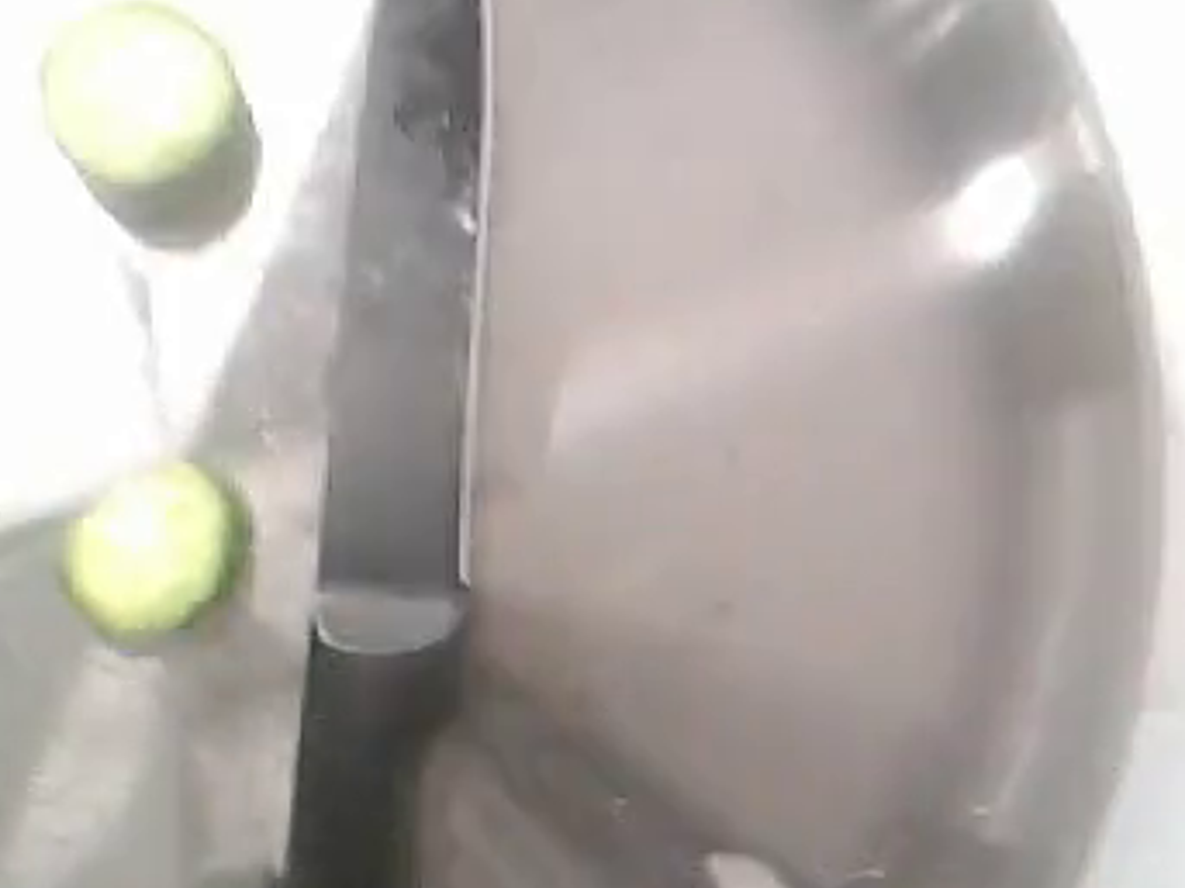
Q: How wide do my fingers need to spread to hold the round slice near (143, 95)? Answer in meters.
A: 0.024 m
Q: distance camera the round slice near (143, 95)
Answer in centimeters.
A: 21.9 cm
